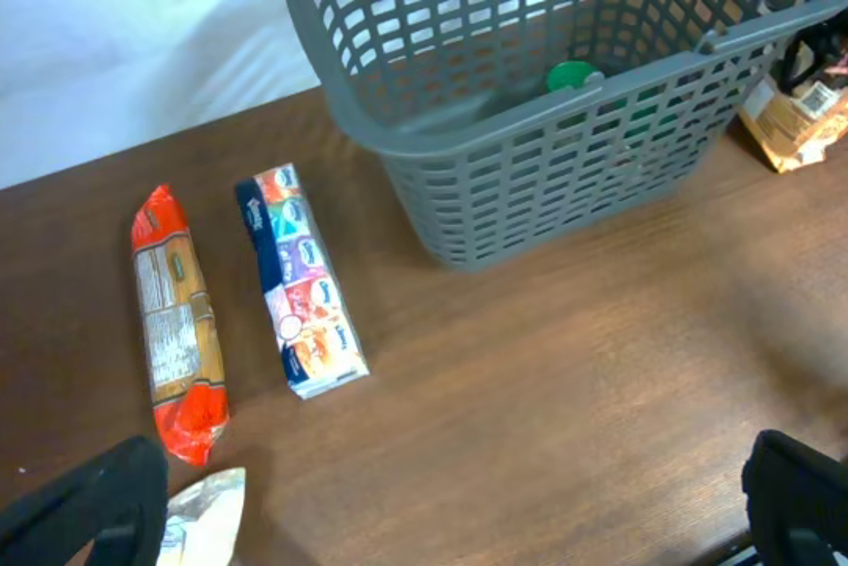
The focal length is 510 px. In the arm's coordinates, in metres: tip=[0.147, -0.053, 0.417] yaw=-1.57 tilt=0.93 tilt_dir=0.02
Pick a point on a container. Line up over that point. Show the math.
Container: at (553, 173)
Going straight down, the gripper lands at: (496, 527)
Error right in the picture ≈ 0.050 m
Error up in the picture ≈ 0.274 m
Picture right, in the arm's axes = (cos(yaw), sin(yaw)) = (cos(-1.57), sin(-1.57)) = (0.001, -1.000)
Picture up, in the arm's axes = (-sin(yaw), cos(yaw)) = (1.000, 0.001)
Move = error right * picture right + error up * picture up = 0.050 * (0.001, -1.000) + 0.274 * (1.000, 0.001) = (0.274, -0.050) m
Target = tip + move = (0.147, -0.053) + (0.274, -0.050) = (0.421, -0.103) m
Distance to move = sqrt(0.274^2 + (-0.050)^2) = 0.279 m
Lined up before moving (within 0.02 m)? 0.279 >= 0.02, so no
